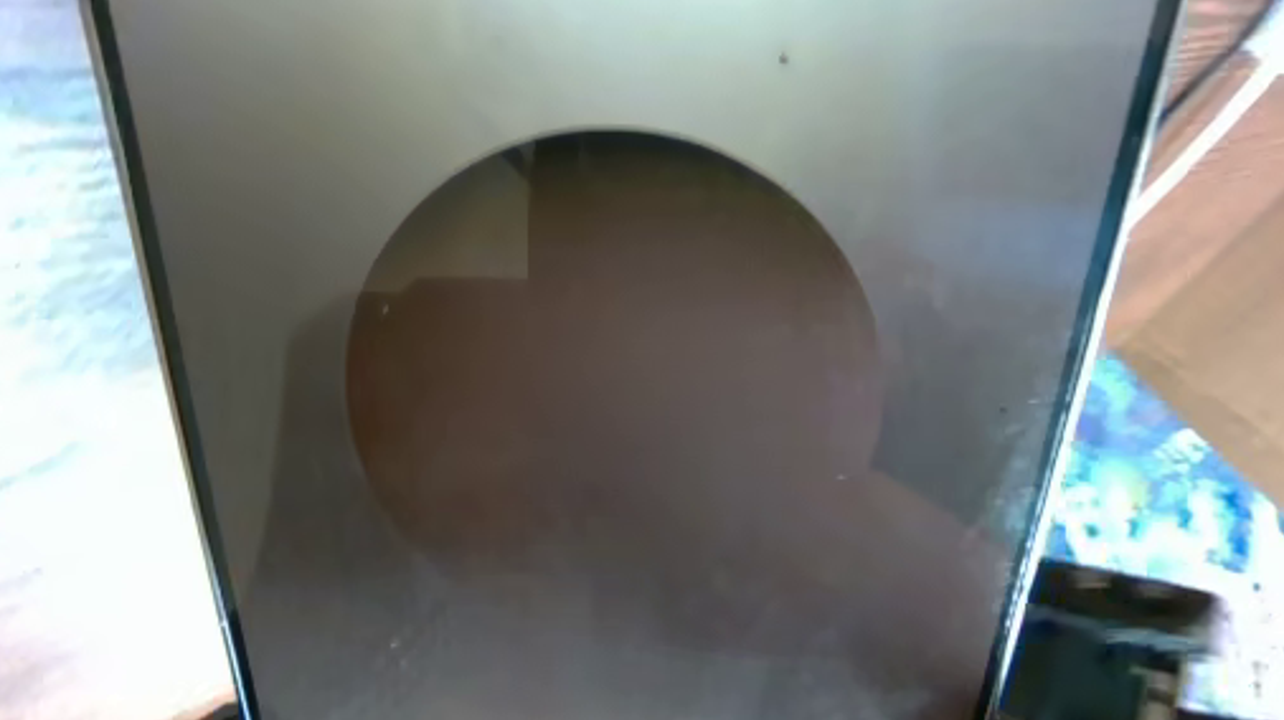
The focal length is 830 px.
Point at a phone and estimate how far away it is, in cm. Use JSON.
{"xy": [628, 270], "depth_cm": 6.4}
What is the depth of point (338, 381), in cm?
6.7
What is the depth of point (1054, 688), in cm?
31.4
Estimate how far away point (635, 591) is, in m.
0.08
